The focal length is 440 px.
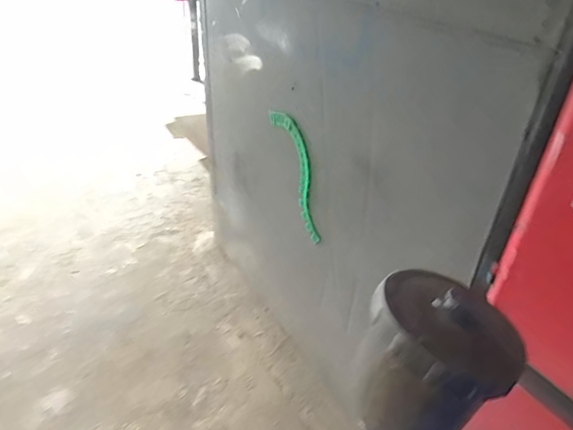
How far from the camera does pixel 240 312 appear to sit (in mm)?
1802

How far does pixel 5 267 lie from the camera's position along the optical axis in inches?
80.60

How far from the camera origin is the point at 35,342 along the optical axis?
1715mm

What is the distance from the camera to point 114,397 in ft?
5.194

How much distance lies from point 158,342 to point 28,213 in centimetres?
113.5

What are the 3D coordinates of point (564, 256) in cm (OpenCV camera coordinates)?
(43.2, 6.5, 67.6)

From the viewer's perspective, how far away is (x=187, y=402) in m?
1.524

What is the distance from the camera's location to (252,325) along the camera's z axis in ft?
5.805

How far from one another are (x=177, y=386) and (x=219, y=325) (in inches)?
11.81

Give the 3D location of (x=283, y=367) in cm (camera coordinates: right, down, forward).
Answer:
(-1.0, 58.1, 166.2)

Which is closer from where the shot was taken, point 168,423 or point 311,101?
point 311,101

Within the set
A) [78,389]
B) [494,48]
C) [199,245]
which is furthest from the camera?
[199,245]

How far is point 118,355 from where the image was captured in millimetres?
1712

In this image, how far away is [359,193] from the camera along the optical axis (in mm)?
1096

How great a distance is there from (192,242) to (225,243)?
295mm

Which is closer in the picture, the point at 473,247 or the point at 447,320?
the point at 447,320

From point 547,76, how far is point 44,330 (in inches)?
74.37

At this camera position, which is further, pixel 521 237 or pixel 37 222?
pixel 37 222

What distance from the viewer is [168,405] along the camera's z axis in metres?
1.494

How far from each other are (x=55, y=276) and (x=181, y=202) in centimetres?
77.6

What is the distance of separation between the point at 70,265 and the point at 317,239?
1279 millimetres

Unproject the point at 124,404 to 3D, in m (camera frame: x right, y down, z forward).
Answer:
(-0.579, 0.677, 1.559)

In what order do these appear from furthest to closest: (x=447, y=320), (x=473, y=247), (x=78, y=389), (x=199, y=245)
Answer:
(x=199, y=245) → (x=78, y=389) → (x=473, y=247) → (x=447, y=320)
